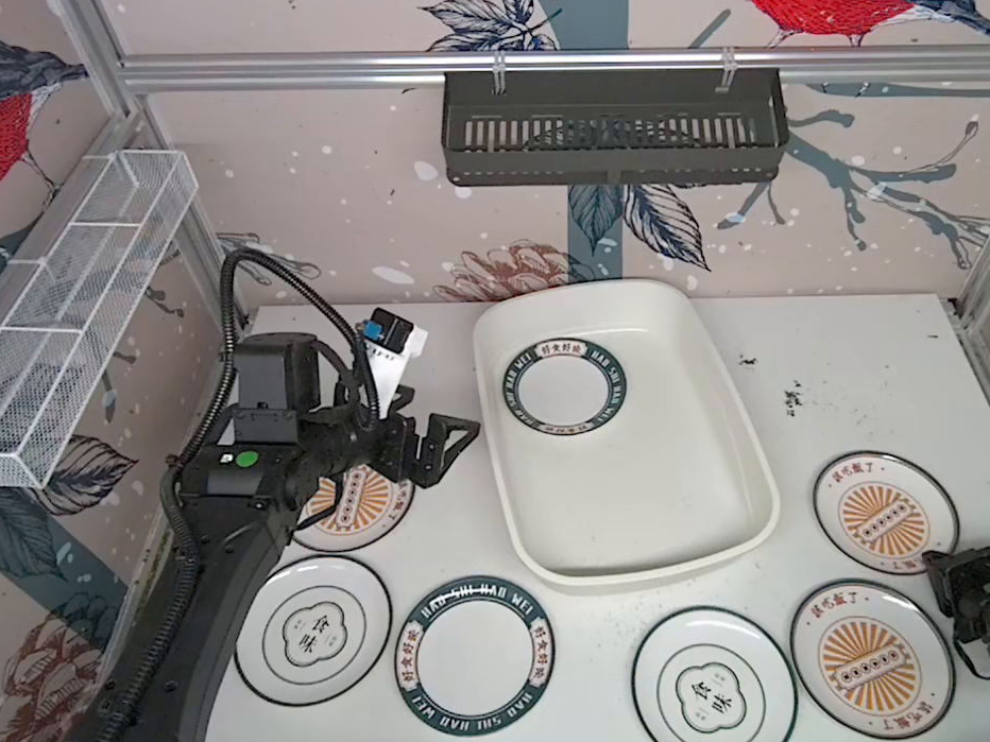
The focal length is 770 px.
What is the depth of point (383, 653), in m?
0.878
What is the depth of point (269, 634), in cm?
90.0
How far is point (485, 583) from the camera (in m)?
0.930
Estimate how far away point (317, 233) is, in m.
1.163
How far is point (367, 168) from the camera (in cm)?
108.2
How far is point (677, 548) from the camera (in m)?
0.950
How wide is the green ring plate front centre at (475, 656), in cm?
17.5
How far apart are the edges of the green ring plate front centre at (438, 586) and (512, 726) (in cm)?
18.0
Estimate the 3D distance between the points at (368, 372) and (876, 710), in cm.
65.3
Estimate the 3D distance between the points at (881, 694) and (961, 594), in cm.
14.1
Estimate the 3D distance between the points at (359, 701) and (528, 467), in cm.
35.4
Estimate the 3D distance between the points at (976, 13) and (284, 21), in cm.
82.5
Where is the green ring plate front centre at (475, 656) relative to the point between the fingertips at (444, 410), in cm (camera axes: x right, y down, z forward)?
2.1, 28.5, 9.0
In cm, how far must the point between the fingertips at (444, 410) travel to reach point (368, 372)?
14.4
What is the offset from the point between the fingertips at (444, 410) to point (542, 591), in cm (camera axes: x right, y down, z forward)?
9.7, 22.1, 12.6
